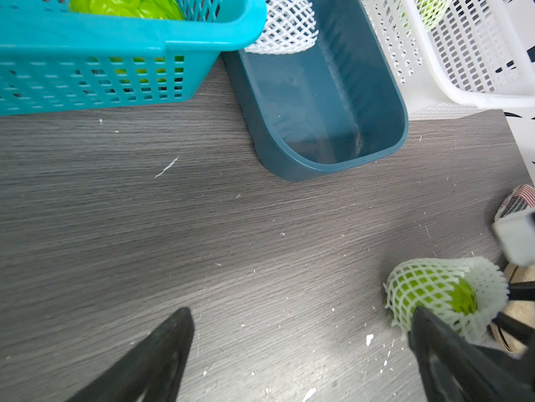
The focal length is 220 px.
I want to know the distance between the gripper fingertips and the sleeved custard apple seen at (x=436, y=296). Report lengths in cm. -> It's 15.6 cm.
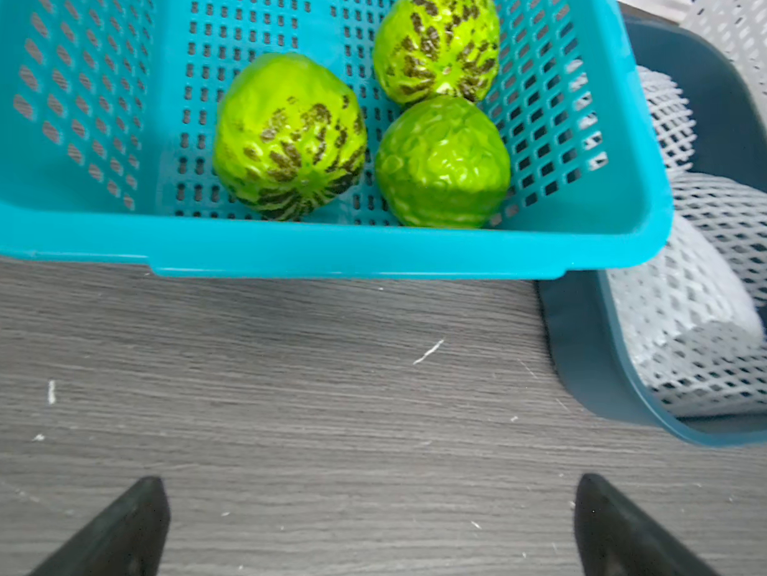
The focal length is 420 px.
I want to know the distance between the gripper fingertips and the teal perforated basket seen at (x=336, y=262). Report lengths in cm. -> It's 6.3 cm.
